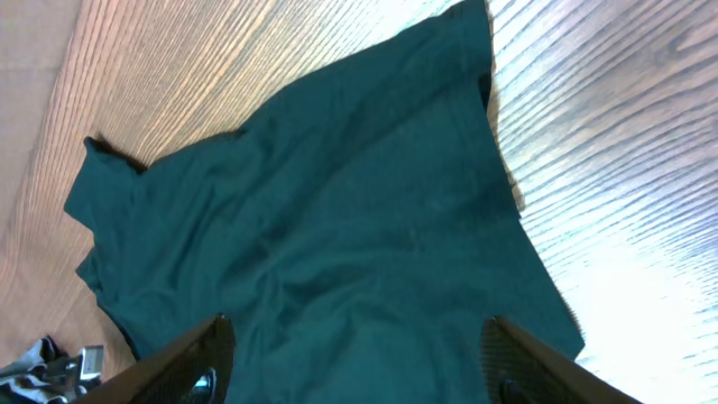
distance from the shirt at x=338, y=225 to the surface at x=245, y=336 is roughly 21.9 cm
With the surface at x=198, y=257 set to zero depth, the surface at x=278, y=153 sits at -9.6 cm.
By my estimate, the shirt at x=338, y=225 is 33.5 cm from the camera.
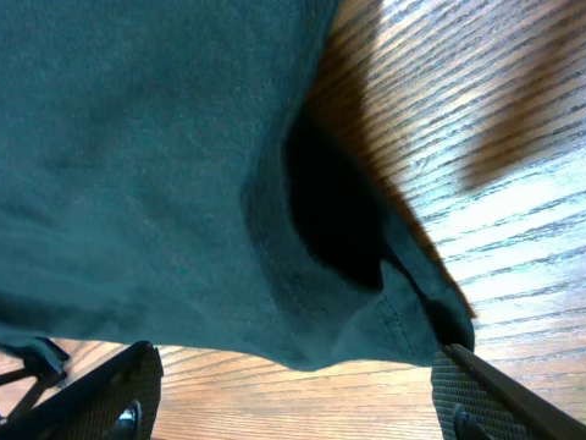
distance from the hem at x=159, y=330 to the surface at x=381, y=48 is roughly 21.2 cm
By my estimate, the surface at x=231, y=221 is 14.7 cm from the camera.
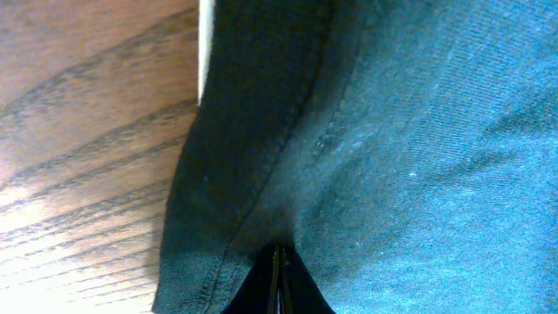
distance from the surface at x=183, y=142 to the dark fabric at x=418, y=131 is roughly 6.1 cm
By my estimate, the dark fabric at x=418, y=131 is 7.6 cm from the camera.
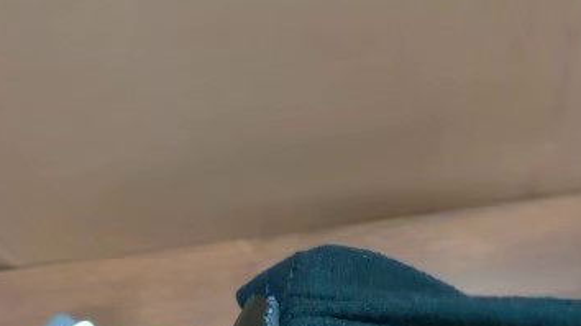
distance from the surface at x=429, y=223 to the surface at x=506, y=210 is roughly 12.0 cm
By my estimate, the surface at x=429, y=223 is 81.9 cm from the camera.
